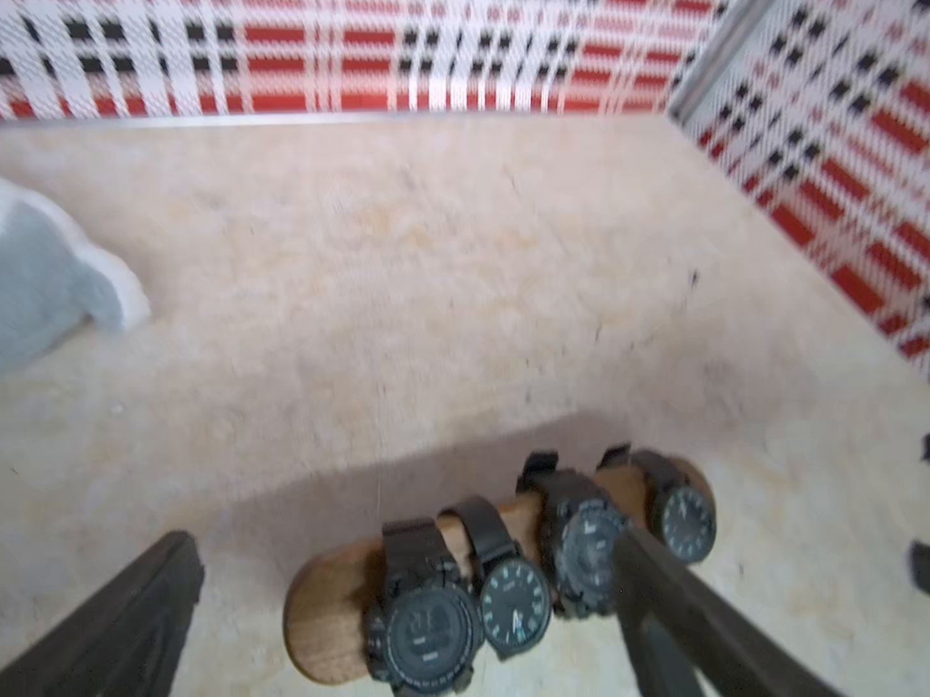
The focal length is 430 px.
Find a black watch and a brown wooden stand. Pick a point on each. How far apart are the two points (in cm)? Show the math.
Black watch: at (422, 626), depth: about 18.6 cm
Brown wooden stand: at (337, 586), depth: about 19.9 cm
Offset in the image plane: about 3.9 cm
Depth offset = 19.9 - 18.6 = 1.3 cm
Straight-line distance = sqrt(offset in the image plane^2 + depth offset^2) = sqrt(3.9^2 + 1.3^2) = 4.1 cm
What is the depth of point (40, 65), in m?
0.445
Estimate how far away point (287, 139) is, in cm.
50.3
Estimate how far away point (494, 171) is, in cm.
54.4
